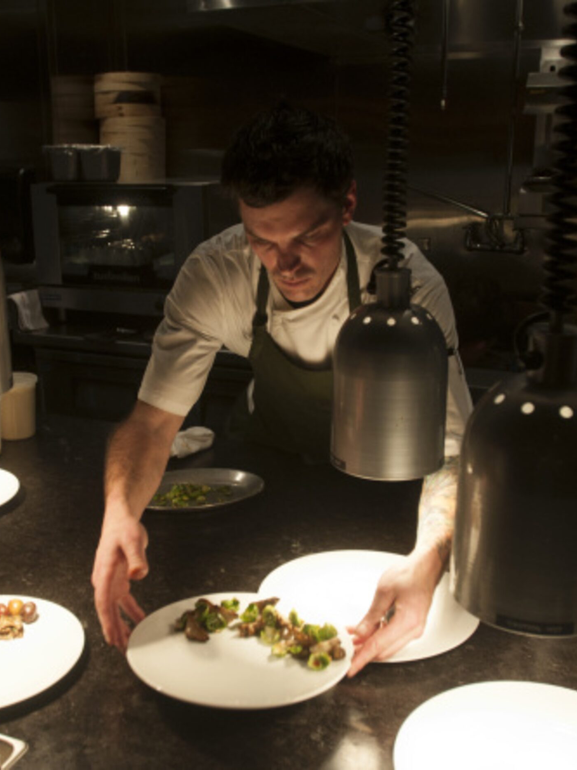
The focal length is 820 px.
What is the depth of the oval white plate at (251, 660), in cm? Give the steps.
Edges: (125, 651), (352, 651)
Actual span ≈ 38.0 cm
Span in pixels = 352 - 125 = 227 px
Distance = focal length * actual span / span in pixels = 820 * 38.0 / 227 = 137.3 cm
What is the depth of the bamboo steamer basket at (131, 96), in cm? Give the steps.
Edges: (93, 95), (160, 95)
Actual span ≈ 36.9 cm
Span in pixels = 160 - 93 = 67 px
Distance = focal length * actual span / span in pixels = 820 * 36.9 / 67 = 451.6 cm
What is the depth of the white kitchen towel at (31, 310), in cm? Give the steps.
Edges: (22, 290), (34, 332)
Actual span ≈ 23.8 cm
Span in pixels = sqrt((34 - 22)^2 + (332 - 290)^2) = 44 px
Distance = focal length * actual span / span in pixels = 820 * 23.8 / 44 = 443.5 cm
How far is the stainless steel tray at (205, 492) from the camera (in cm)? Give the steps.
Edges: (157, 490), (262, 489)
Actual span ≈ 28.0 cm
Span in pixels = sqrt((262 - 157)^2 + (490 - 489)^2) = 105 px
Distance = focal length * actual span / span in pixels = 820 * 28.0 / 105 = 218.7 cm
